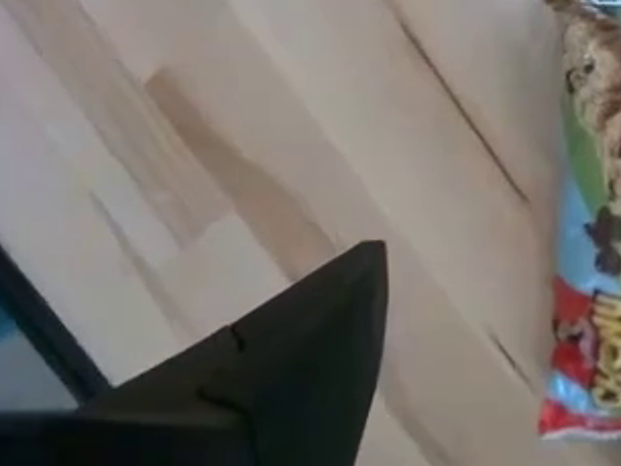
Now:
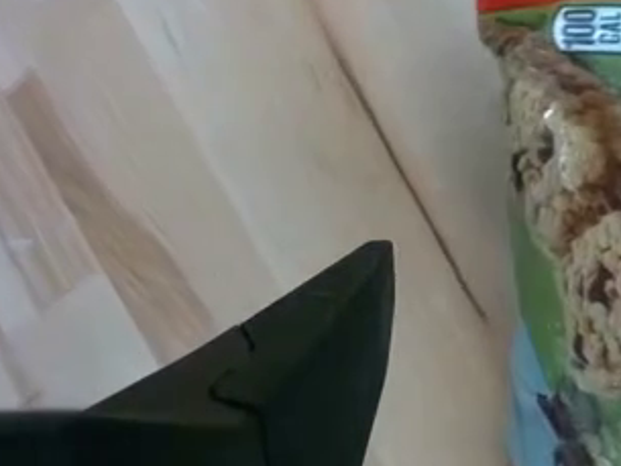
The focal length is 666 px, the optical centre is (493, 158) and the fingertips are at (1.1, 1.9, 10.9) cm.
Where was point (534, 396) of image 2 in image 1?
[580, 226]
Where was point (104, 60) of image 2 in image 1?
[225, 52]
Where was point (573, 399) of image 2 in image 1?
[608, 221]
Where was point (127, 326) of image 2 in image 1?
[257, 252]
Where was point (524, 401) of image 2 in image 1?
[571, 233]
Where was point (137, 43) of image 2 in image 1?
[251, 38]
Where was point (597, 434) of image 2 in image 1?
out of view
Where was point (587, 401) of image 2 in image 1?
[617, 221]
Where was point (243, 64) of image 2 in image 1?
[336, 44]
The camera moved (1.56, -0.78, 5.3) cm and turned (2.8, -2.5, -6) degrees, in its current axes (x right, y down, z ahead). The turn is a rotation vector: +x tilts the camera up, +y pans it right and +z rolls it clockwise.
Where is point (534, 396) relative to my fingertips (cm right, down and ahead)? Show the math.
In image 1: (580, 226)
Lens distortion: small
Corrected for the turn = (580, 226) rotated by (-2.8, 2.5, 6) degrees = (601, 270)
Parallax in y = 270 - 396 = -126 px
Pixels from centre = 270 - 158 = 112 px
Depth = (focal length * move down - pixels from centre * move ahead) / parallax = (666 * (-0.78) - 112 * 5.3) / (-126) = (-519.48 - 593.6) / (-126) = -1113.08 / (-126) = 8.8 cm
Right of the camera = (x - centre x) * depth / focal length = (534 - 493) * 8.8 / 666 = 0.5 cm
Down from the camera = (y - centre y) * depth / focal length = (396 - 158) * 8.8 / 666 = 3.1 cm
Offset = (right, down, depth) - fingertips = (0.5, 3.1, 8.8) - (1.1, 1.9, 10.9) = (-0.6, 1.2, -2.1) cm
Between the fingers? yes
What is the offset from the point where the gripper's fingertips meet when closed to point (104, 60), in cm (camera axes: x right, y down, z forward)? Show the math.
In image 1: (225, 52)
Lens distortion: small
Corrected for the turn = (225, 52) rotated by (-2.8, 2.5, 6) degrees = (270, 61)
Parallax in x = 270 - 104 = 166 px
Pixels from centre = 270 - 493 = -223 px
Depth = (focal length * move right - pixels from centre * move ahead) / parallax = (666 * 1.56 - (-223) * 5.3) / 166 = (1038.96 - (-1181.9)) / 166 = 2220.86 / 166 = 13.4 cm
Right of the camera = (x - centre x) * depth / focal length = (104 - 493) * 13.4 / 666 = -7.8 cm
Down from the camera = (y - centre y) * depth / focal length = (60 - 158) * 13.4 / 666 = -2.0 cm
Offset = (right, down, depth) - fingertips = (-7.8, -2.0, 13.4) - (1.1, 1.9, 10.9) = (-8.9, -3.9, 2.5) cm
Between the fingers? no
